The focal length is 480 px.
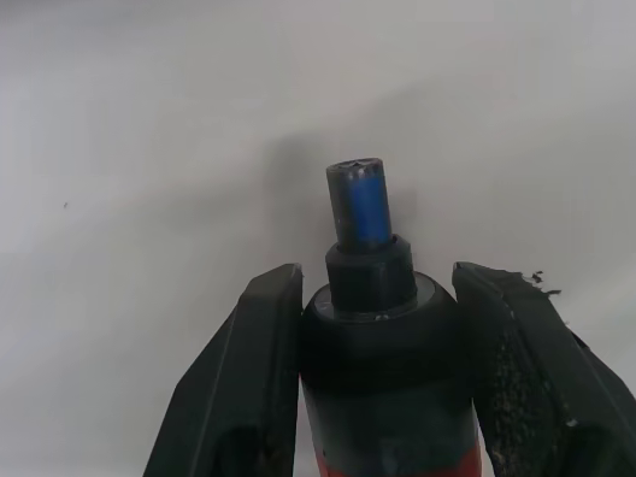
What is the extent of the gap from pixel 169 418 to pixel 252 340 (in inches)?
0.59

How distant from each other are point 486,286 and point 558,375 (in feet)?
0.071

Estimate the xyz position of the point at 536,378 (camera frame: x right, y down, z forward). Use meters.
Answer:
(0.029, 0.018, 0.061)

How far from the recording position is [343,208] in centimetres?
8.5

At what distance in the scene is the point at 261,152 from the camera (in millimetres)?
116

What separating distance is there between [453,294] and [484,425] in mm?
34

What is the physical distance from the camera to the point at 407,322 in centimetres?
8.1

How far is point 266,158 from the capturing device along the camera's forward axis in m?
0.116

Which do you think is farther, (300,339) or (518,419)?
(300,339)

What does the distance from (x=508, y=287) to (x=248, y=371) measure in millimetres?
44

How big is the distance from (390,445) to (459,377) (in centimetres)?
1.7

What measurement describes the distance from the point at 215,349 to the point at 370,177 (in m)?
0.039

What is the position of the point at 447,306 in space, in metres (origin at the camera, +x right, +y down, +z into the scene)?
(0.024, 0.013, 0.087)

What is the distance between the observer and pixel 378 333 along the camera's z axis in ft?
0.264

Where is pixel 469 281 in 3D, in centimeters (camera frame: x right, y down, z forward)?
(2.8, 0.8, 8.6)

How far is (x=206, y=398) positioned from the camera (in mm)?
64

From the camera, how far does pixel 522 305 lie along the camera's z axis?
0.072m

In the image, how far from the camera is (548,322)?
0.068 meters

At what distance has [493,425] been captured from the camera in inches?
2.94

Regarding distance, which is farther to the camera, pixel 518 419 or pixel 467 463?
pixel 467 463
